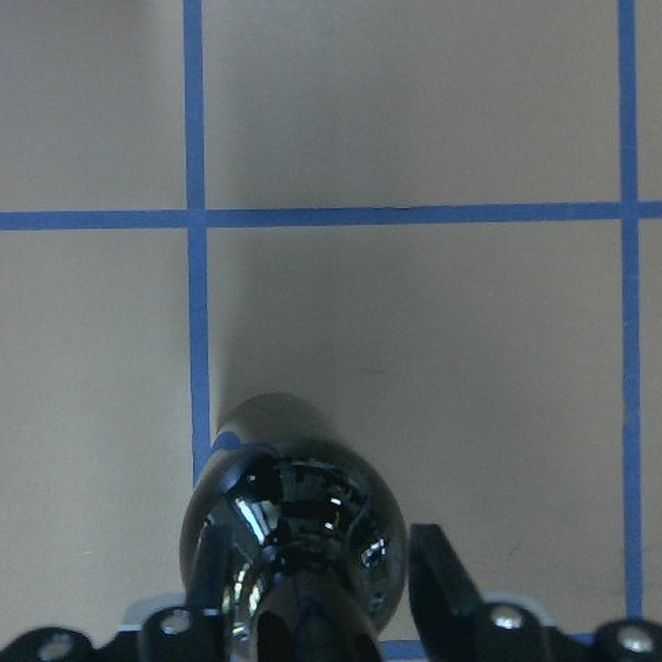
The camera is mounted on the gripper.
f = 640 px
side-to-side offset of the glossy near-black wine bottle @ <287, 519> from fingertips
=> 0.8 centimetres to the left
What advance is still needed to bring the fingertips level with the glossy near-black wine bottle @ <287, 519>?
=> 1.8 centimetres
